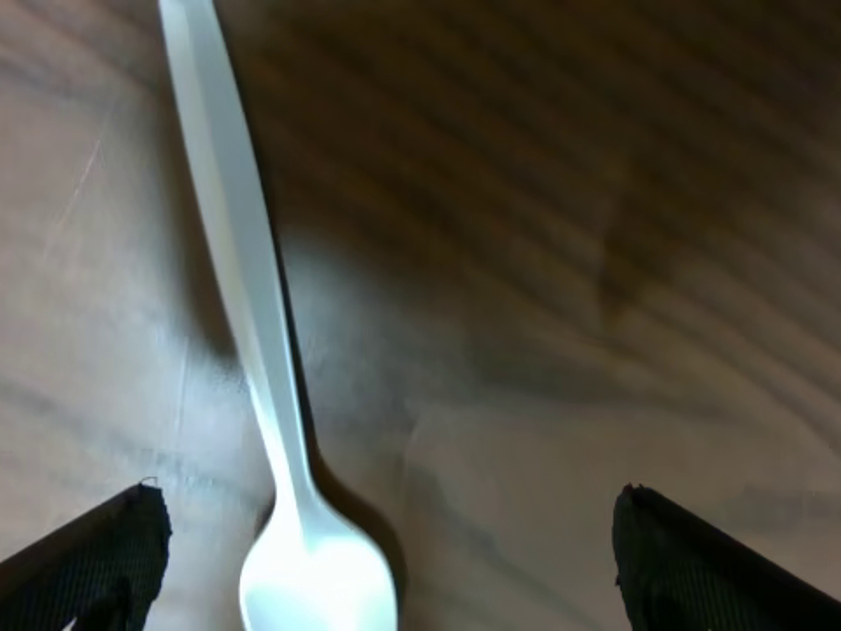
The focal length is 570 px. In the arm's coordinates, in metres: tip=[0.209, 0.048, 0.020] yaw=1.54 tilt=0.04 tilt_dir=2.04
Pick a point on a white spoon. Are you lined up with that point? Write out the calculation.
White spoon: pixel (316, 577)
Where the gripper would land: (376, 405)
Error right in the image ≈ -0.015 m
Error up in the image ≈ -0.052 m
Image right, in the arm's axes = (cos(yaw), sin(yaw)) = (cos(1.54), sin(1.54)) = (0.031, 1.000)
Image up, in the arm's axes = (-sin(yaw), cos(yaw)) = (-1.000, 0.031)
Move = error right × image right + error up × image up = -0.015 × (0.031, 1.000) + (-0.052) × (-1.000, 0.031) = (0.052, -0.017) m
New position = tip + move = (0.209, 0.048) + (0.052, -0.017) = (0.261, 0.031) m
Distance to move = √(0.052² + (-0.017)²) = 0.055 m
Lined up (within 0.02 m)? 0.055 ≥ 0.02, so no
